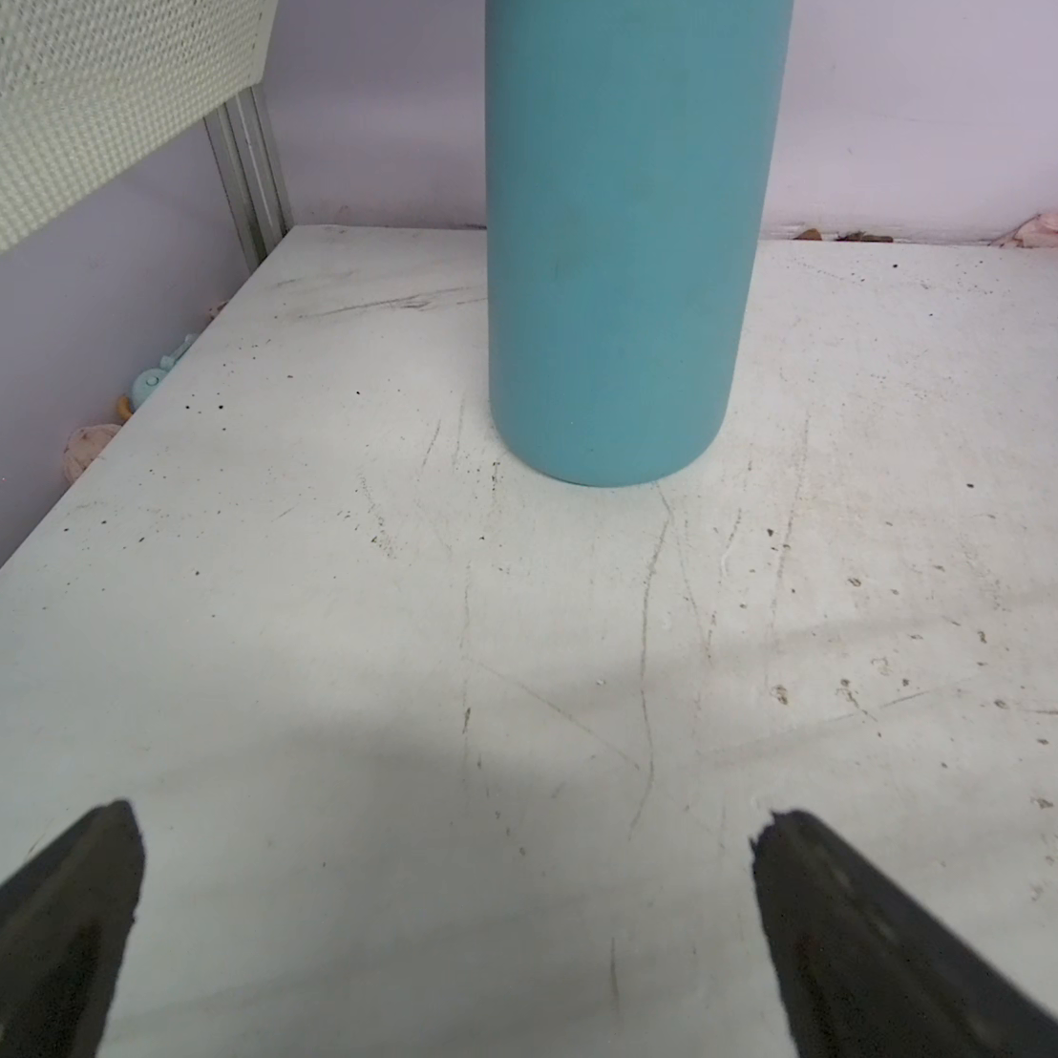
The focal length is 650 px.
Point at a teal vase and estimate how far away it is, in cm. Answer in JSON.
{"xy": [635, 9], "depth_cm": 15.6}
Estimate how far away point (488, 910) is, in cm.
17.0
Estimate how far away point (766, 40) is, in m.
0.169
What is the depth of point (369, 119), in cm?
40.6
